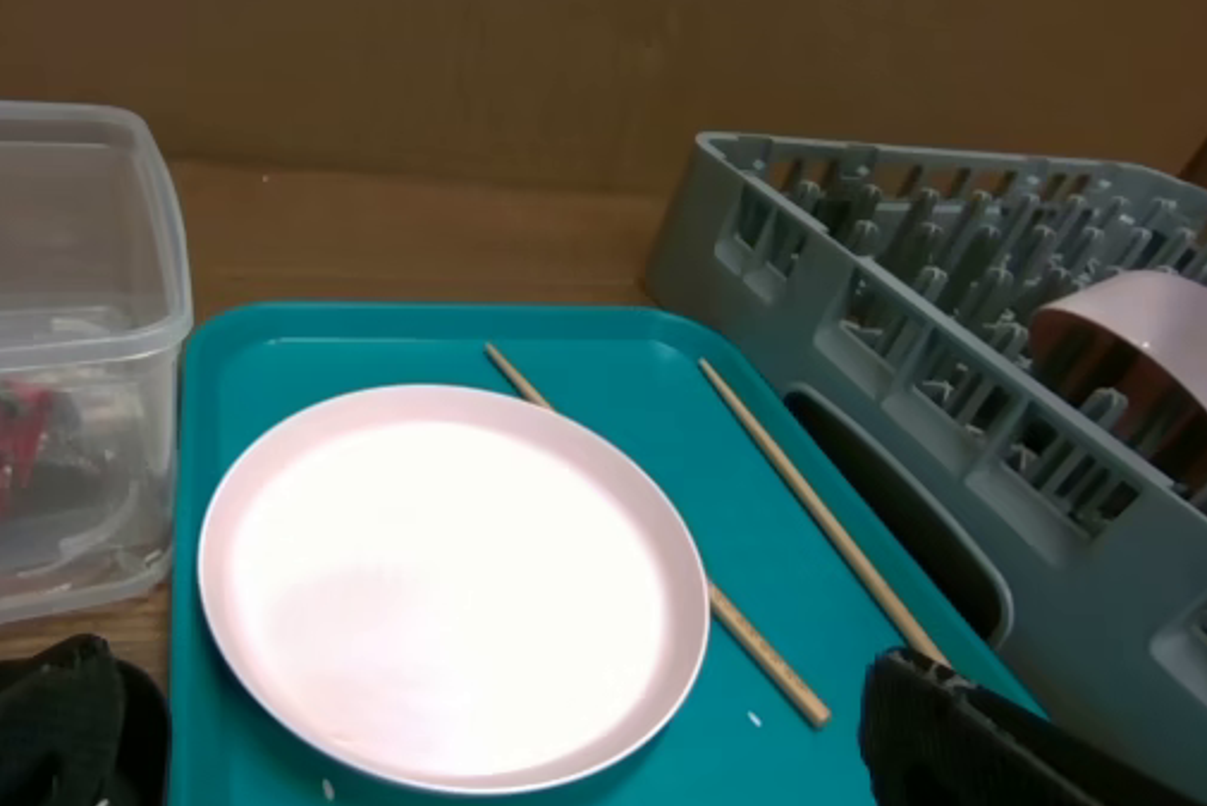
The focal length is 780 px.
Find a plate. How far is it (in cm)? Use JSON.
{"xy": [457, 603], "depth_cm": 28.6}
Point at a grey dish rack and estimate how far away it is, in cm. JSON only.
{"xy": [844, 271], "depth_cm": 38.0}
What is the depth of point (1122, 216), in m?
0.630
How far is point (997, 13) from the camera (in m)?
0.634
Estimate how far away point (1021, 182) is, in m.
0.611
